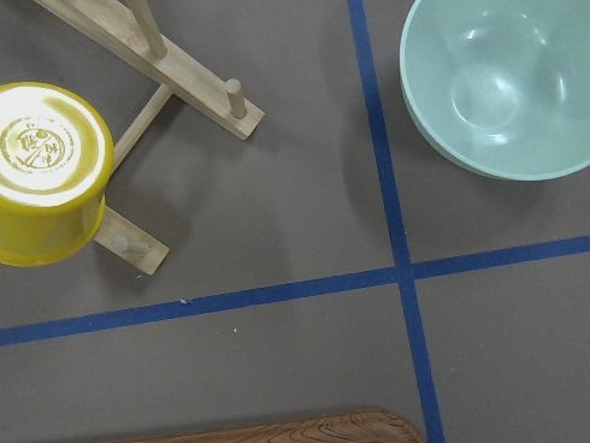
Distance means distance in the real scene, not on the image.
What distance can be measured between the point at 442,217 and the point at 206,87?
16.5 centimetres

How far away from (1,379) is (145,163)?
0.154m

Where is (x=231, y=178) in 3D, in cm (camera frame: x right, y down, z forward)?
(-4.0, -2.7, 35.2)

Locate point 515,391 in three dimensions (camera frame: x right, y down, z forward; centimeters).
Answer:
(13.3, 10.2, 33.9)

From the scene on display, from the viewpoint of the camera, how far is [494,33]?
0.342 m

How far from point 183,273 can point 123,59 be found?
0.140 meters

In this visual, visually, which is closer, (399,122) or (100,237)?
(100,237)

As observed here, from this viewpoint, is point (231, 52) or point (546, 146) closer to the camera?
point (546, 146)

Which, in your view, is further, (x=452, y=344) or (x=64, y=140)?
(x=452, y=344)

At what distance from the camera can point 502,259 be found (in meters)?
0.347

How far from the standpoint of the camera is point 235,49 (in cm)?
36.1

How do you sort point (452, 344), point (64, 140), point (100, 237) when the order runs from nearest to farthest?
point (64, 140) < point (100, 237) < point (452, 344)

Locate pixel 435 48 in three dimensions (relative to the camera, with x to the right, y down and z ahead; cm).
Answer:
(8.5, -10.5, 33.4)

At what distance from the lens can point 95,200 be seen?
0.863ft

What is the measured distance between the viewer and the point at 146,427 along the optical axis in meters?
0.334

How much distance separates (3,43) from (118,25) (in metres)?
0.098

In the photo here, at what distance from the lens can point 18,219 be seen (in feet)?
0.791

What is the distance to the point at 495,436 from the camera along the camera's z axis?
1.102 feet

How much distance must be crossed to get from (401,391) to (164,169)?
0.199 m

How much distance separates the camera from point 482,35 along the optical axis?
34.3cm

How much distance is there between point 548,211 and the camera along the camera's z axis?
350mm

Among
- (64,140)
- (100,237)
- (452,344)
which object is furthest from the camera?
(452,344)
